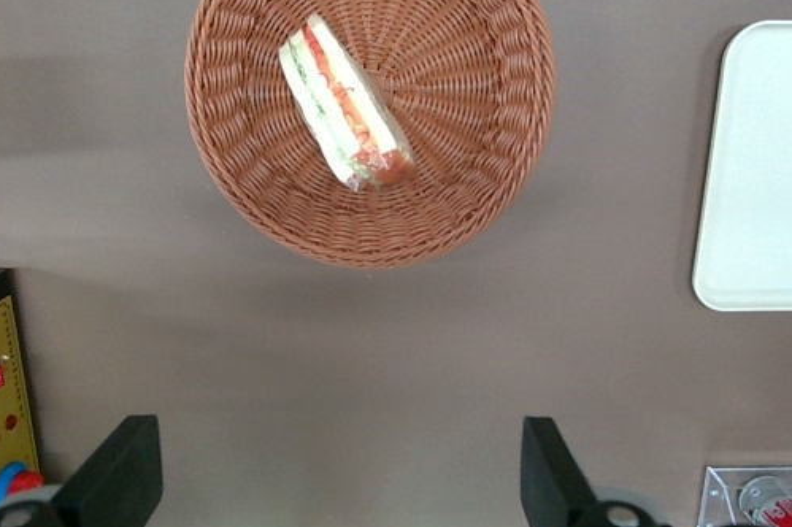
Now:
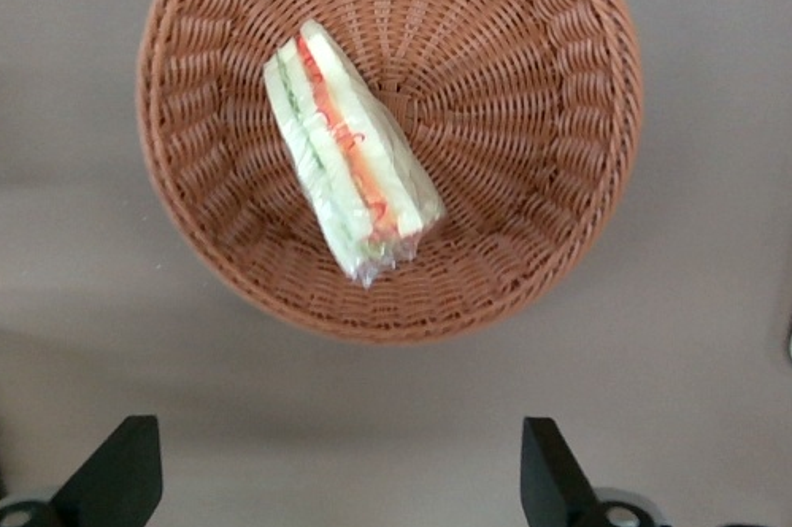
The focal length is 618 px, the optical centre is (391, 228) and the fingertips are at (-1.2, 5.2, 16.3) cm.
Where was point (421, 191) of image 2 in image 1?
[396, 134]
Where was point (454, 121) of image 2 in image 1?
[420, 93]
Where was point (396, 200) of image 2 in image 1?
[377, 129]
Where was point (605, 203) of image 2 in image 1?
[533, 150]
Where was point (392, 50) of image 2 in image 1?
[374, 38]
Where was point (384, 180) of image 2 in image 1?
[369, 116]
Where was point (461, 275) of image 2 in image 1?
[427, 215]
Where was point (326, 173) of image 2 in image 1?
[325, 116]
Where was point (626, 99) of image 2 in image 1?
[543, 70]
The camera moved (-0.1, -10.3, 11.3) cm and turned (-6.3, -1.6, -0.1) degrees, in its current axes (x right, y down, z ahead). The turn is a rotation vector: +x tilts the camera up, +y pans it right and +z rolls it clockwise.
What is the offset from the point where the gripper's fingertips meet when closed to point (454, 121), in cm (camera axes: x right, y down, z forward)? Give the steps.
Same point in image 1: (420, 93)
Lens distortion: small
Without the rotation = (420, 93) rotated by (6.3, 1.6, 0.1) degrees = (439, 20)
Parallax in y = 20 - 121 = -101 px
Pixels from centre = 20 - 228 = -208 px
Depth = (focal length * move down - pixels from centre * move ahead) / parallax = (618 * (-10.3) - (-208) * 11.3) / (-101) = (-6365.4 - (-2350.4)) / (-101) = -4015 / (-101) = 39.8 cm
Right of the camera = (x - centre x) * depth / focal length = (454 - 391) * 39.8 / 618 = 4.1 cm
Down from the camera = (y - centre y) * depth / focal length = (121 - 228) * 39.8 / 618 = -6.9 cm
Offset = (right, down, depth) - fingertips = (4.1, -6.9, 39.8) - (-1.2, 5.2, 16.3) = (5.3, -12.1, 23.5) cm
Would the fingertips close on that exact spot? no
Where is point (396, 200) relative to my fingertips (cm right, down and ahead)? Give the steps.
Same point in image 1: (377, 129)
Lens distortion: small
Without the rotation = (377, 129) rotated by (6.3, 1.6, 0.1) degrees = (394, 58)
Parallax in y = 58 - 200 = -142 px
Pixels from centre = 58 - 228 = -170 px
Depth = (focal length * move down - pixels from centre * move ahead) / parallax = (618 * (-10.3) - (-170) * 11.3) / (-142) = (-6365.4 - (-1921)) / (-142) = -4444.4 / (-142) = 31.3 cm
Right of the camera = (x - centre x) * depth / focal length = (396 - 391) * 31.3 / 618 = 0.3 cm
Down from the camera = (y - centre y) * depth / focal length = (200 - 228) * 31.3 / 618 = -1.4 cm
Offset = (right, down, depth) - fingertips = (0.3, -1.4, 31.3) - (-1.2, 5.2, 16.3) = (1.5, -6.6, 15.0) cm
Would the fingertips close on that exact spot? no
